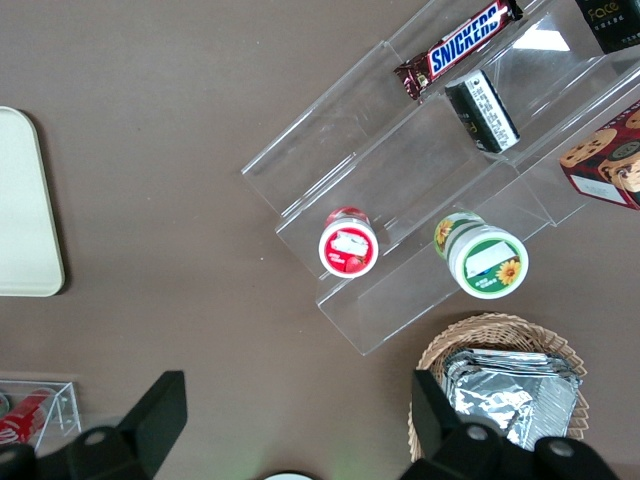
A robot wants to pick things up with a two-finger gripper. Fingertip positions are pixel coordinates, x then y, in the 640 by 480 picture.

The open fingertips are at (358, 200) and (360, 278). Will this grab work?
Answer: Yes

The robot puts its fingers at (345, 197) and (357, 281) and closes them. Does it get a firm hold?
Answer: Yes

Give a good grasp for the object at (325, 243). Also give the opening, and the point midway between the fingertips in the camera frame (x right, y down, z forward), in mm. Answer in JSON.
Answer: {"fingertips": [[310, 242], [386, 240]], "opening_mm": 76, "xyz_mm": [23, 1, 382]}

